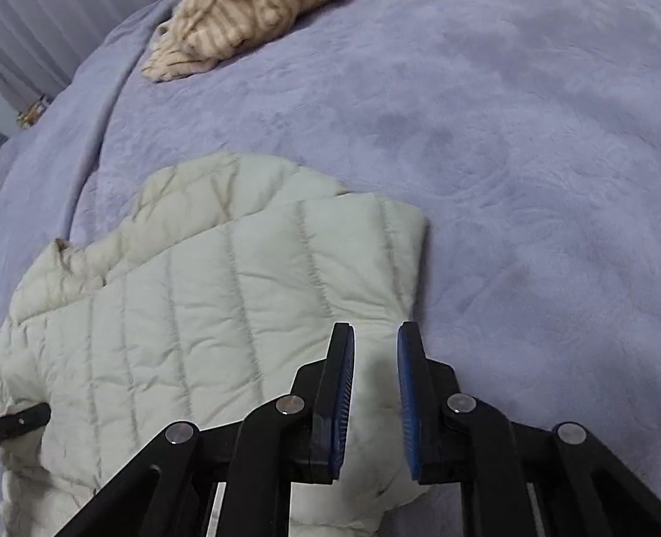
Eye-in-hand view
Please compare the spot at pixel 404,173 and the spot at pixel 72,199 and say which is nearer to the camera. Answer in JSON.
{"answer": "spot at pixel 404,173"}

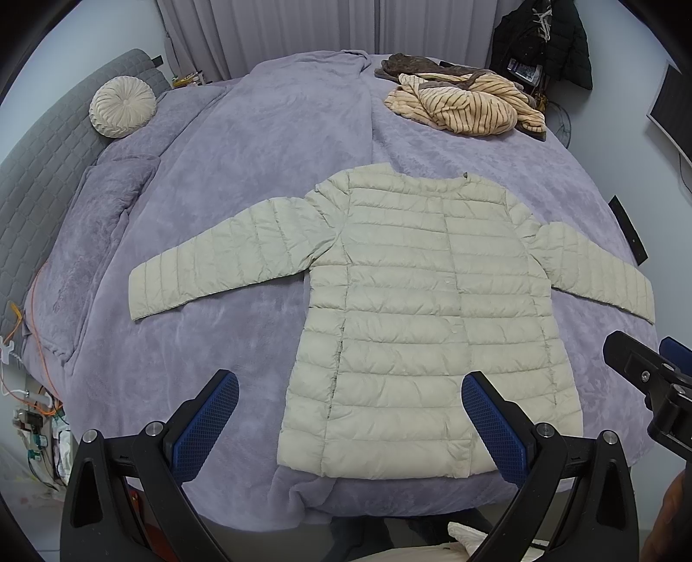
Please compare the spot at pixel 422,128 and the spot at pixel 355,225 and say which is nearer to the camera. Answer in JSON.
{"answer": "spot at pixel 355,225"}

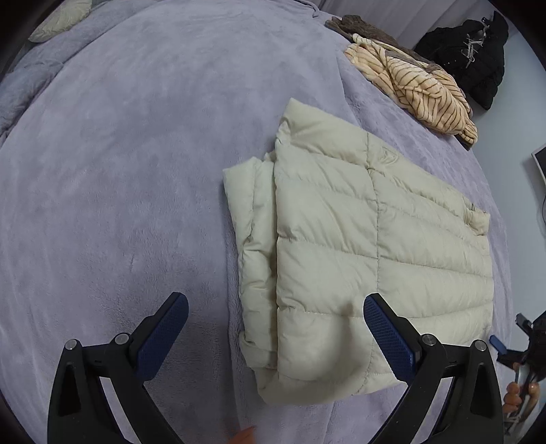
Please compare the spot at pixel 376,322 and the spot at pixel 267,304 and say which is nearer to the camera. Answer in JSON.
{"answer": "spot at pixel 376,322"}

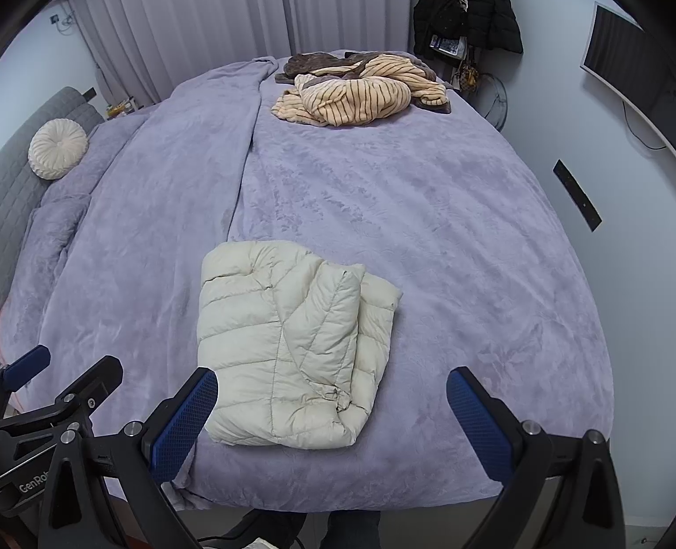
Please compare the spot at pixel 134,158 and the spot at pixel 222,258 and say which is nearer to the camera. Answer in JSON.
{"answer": "spot at pixel 222,258"}

